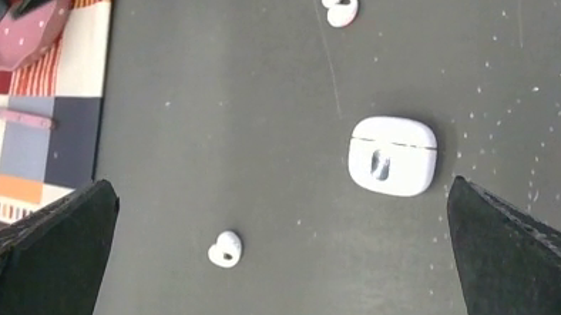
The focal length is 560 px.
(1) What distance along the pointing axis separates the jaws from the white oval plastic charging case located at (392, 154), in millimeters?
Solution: About 109 millimeters.
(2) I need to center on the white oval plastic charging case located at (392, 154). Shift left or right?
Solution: Right.
